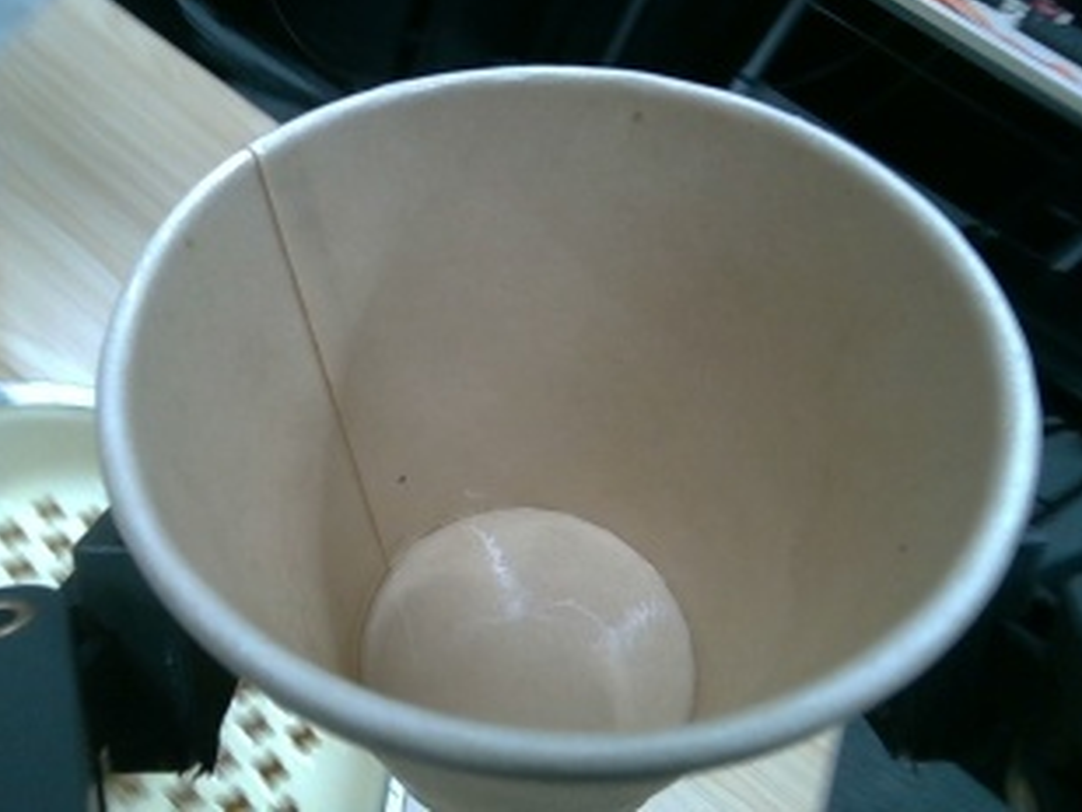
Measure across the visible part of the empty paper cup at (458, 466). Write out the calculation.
Real size ~ 7.5 cm
Edges: (157, 591), (976, 252)
Apparent size = sqrt((976 - 157)**2 + (591 - 252)**2) = 886 px
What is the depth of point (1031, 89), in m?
1.20
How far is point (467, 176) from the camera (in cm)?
9.6
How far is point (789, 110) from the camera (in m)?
1.88
